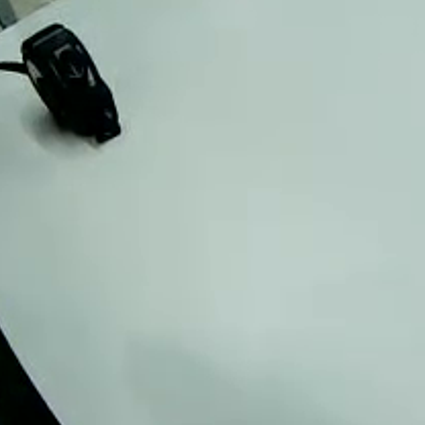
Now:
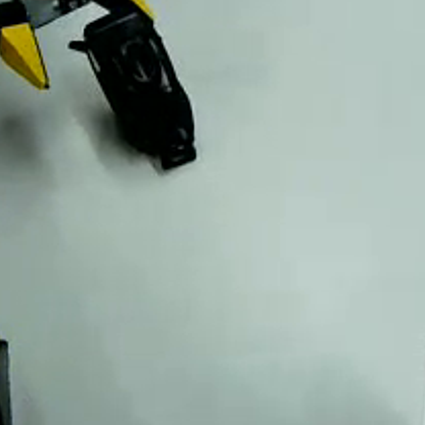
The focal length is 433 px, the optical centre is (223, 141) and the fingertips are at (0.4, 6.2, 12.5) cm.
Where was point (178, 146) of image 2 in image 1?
[108, 127]
